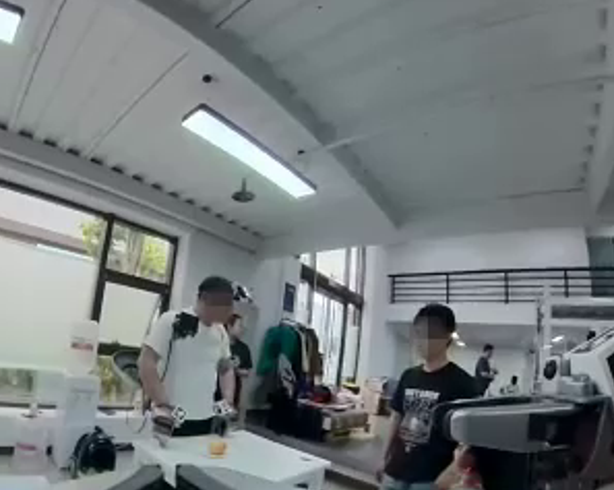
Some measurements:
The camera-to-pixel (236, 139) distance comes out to 1.98 metres.
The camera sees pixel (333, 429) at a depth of 3.70 metres.
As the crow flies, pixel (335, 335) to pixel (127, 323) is 4.39 metres.
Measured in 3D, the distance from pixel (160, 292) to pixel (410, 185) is 2.97 metres.
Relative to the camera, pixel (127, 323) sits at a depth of 3.04 metres.
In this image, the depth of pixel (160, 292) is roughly 3.48 metres.
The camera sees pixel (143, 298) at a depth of 3.27 metres.
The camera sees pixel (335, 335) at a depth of 6.43 metres.
